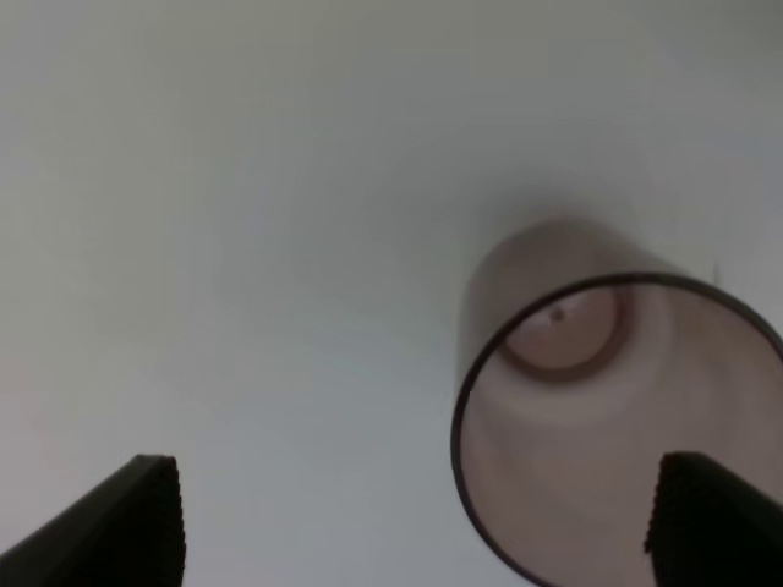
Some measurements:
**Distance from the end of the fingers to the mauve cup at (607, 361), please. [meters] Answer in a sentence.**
From the fingertips, the distance to the mauve cup at (607, 361) comes to 0.147 meters.

